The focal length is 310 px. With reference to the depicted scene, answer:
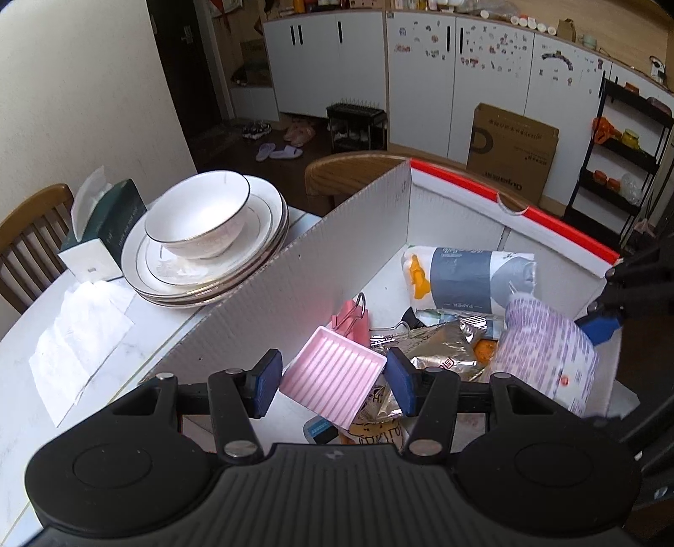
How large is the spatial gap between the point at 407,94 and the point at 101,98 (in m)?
1.582

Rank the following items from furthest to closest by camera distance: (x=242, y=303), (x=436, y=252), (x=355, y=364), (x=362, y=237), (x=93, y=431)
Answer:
1. (x=362, y=237)
2. (x=436, y=252)
3. (x=242, y=303)
4. (x=355, y=364)
5. (x=93, y=431)

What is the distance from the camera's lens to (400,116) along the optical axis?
5.679 feet

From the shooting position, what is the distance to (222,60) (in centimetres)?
224.2

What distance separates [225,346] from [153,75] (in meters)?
1.159

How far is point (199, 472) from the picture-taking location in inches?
1.95

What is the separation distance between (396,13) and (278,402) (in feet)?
6.239

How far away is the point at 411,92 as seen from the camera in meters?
1.567

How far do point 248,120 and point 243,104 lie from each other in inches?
6.59

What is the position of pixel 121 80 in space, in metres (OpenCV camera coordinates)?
(-0.728, -0.685, 0.730)

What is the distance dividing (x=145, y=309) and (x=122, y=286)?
0.221 ft

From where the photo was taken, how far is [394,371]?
0.132m

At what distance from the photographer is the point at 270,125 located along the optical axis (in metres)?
2.481

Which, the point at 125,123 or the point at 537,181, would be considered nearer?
the point at 125,123

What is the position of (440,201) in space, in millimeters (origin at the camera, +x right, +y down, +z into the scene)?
(99, -73, 275)

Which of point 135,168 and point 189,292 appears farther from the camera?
point 135,168

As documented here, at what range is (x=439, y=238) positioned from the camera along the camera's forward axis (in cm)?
30.7

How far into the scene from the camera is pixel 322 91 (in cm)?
192.8

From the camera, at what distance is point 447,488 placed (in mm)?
46

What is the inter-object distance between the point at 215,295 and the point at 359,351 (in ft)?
0.589

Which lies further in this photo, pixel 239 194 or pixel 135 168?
pixel 135 168

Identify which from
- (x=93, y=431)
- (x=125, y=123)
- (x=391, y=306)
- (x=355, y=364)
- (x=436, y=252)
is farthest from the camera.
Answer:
(x=125, y=123)

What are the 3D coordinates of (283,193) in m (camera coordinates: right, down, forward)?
(-0.296, -0.513, 1.798)
